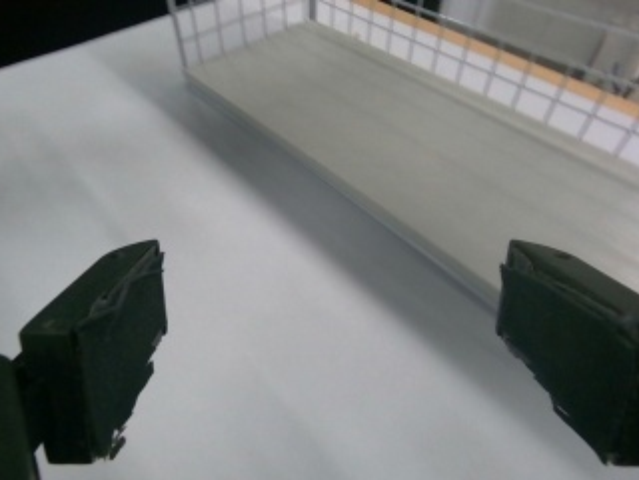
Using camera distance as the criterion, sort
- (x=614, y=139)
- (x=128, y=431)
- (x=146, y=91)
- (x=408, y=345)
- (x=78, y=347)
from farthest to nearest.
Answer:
1. (x=146, y=91)
2. (x=614, y=139)
3. (x=408, y=345)
4. (x=128, y=431)
5. (x=78, y=347)

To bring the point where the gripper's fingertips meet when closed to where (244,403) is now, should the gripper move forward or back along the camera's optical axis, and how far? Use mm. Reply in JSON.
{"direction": "forward", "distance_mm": 92}

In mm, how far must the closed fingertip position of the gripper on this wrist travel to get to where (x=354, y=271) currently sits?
144

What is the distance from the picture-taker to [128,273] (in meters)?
0.078

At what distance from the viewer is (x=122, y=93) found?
14.93 inches

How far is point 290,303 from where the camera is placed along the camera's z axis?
0.241 metres

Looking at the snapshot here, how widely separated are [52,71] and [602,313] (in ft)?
1.590

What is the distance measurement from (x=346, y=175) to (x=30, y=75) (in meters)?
0.338

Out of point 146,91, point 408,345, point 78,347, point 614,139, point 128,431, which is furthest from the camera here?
point 146,91

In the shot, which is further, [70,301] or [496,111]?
[496,111]

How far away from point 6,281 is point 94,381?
0.787 ft

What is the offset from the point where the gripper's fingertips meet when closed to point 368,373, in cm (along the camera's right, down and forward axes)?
(2.1, 5.9, 10.3)

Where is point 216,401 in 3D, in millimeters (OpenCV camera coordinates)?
(-49, 77, 205)

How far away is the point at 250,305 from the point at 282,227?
0.060 metres

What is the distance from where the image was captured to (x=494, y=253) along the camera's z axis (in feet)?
0.806

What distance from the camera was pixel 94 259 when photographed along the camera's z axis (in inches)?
10.27

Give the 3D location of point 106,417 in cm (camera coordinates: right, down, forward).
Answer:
(-3.4, 2.8, 6.7)

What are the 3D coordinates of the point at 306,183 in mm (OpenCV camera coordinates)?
(-10, -40, 304)

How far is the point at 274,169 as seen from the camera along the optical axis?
1.029ft

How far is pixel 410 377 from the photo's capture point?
21.4 cm

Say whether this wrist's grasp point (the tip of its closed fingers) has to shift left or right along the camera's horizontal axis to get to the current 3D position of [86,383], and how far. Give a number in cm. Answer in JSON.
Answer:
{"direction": "left", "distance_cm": 3.6}

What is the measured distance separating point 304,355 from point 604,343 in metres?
0.164

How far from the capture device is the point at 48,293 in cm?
24.3

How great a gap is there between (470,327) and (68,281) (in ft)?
0.752

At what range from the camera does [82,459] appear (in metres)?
0.064

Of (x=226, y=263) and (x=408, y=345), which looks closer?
(x=408, y=345)

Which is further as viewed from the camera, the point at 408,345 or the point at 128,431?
the point at 408,345
